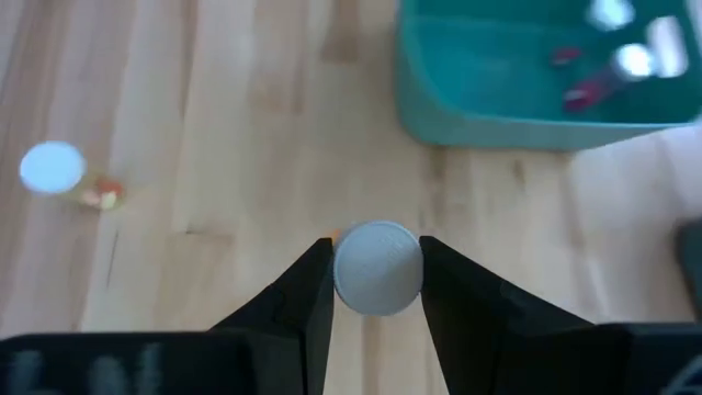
Can you tell how far point (242, 82) is from the camera, in centimeters? Tell me briefly.
Answer: 26.2 cm from the camera.
Checking: how far is point (234, 195) from my camera right now, in centimeters? Tell me briefly.
Answer: That's 24.1 cm.
depth of point (423, 180)
[centimeters] Tell me briefly.
Answer: It's 26.2 cm away.
What distance separates point (366, 19) from the camera, in centimeters? Tell me briefly.
Answer: Point (366, 19) sits about 28.9 cm away.
Measured from the camera, is point (68, 91) farther than point (513, 339)? Return a boolean.
Answer: True
what depth is point (640, 372) at
[centimeters] Tell me briefly.
Answer: Maybe 3.8 cm.
